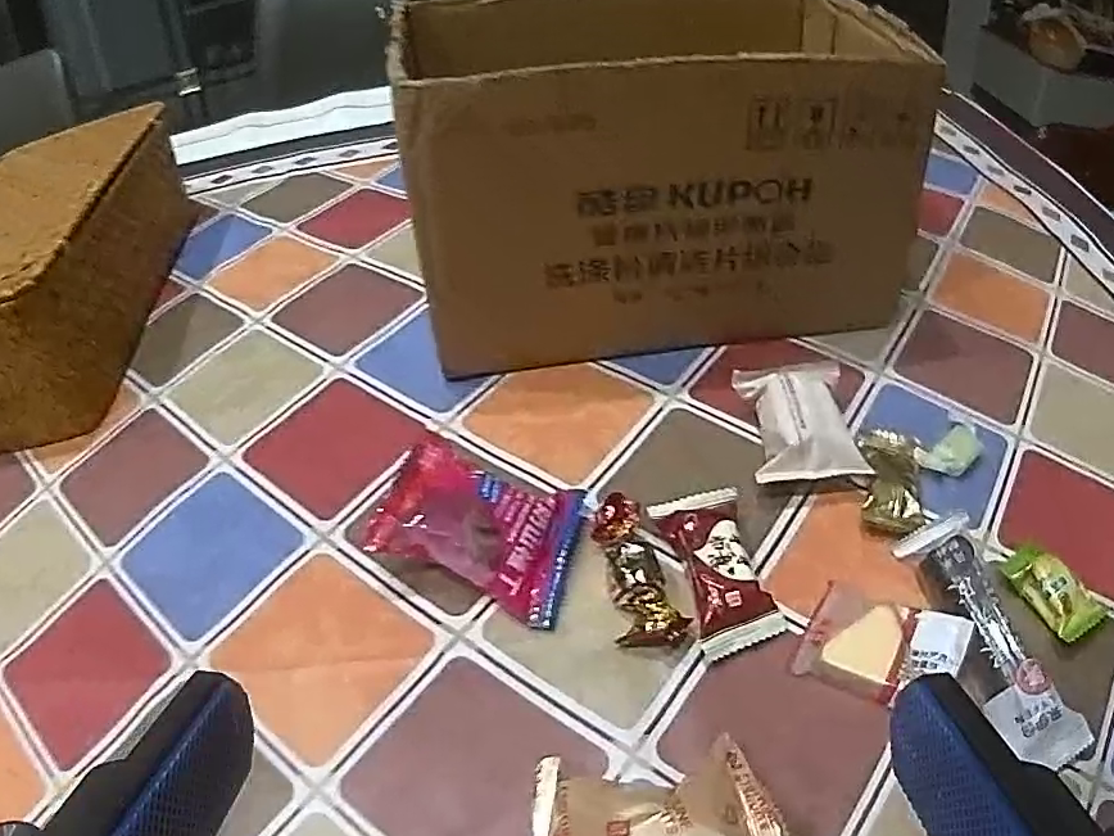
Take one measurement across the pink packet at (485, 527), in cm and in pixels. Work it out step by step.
Real span ≈ 7.1 cm
Endpoints: (391, 484), (568, 565)
Apparent span = √((568 − 391)² + (565 − 484)²) = 195 px
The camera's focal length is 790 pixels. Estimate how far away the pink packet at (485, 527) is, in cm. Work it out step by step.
Depth = focal length × real span / apparent span = 790 × 7.1 / 195 = 28.8 cm
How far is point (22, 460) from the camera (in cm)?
35.5
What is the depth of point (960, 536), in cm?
27.1
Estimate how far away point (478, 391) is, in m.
0.369
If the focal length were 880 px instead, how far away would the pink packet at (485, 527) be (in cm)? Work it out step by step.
Depth = focal length × real span / apparent span = 880 × 7.1 / 195 = 32.0 cm
